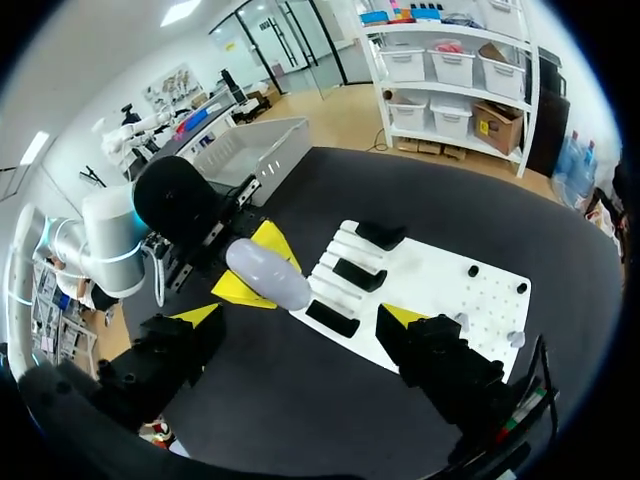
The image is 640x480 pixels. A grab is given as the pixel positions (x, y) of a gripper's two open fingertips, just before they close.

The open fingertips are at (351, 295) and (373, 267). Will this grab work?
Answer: Yes

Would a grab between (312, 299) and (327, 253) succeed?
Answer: No

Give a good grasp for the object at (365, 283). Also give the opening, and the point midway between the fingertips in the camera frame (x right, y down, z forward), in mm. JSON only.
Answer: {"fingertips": [[352, 295], [368, 265]], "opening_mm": 43, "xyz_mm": [64, 56, 243]}

